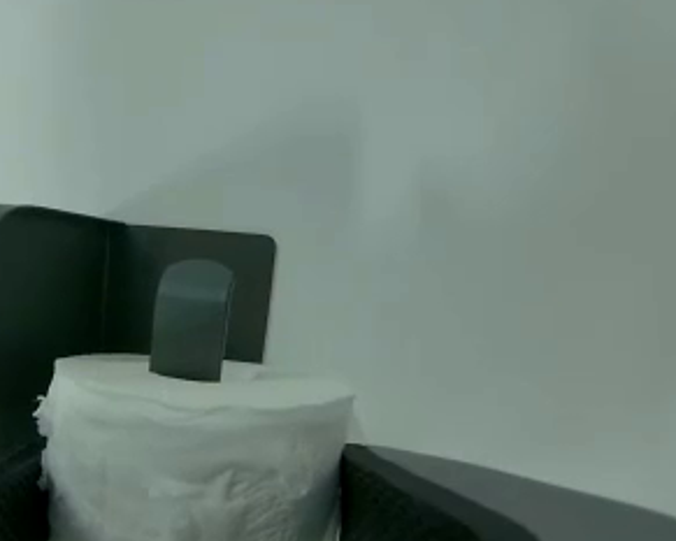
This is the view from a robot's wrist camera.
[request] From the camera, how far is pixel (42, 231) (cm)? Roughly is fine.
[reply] 9
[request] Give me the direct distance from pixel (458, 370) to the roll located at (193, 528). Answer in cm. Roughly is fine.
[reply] 15
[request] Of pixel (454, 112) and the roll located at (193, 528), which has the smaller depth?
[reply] roll located at (193, 528)
